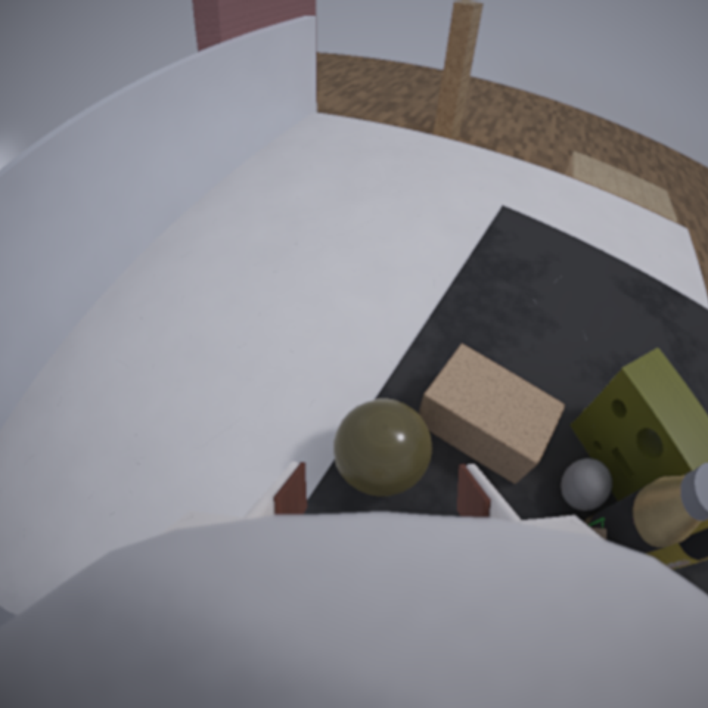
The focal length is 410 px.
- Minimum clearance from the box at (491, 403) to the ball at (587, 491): 3 cm
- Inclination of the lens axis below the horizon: 55 deg
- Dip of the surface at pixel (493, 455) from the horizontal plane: 90 deg
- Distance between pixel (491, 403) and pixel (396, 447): 8 cm
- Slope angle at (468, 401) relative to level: 0 deg
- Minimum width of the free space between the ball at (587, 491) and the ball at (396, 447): 11 cm
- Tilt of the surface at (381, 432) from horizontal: 7 deg
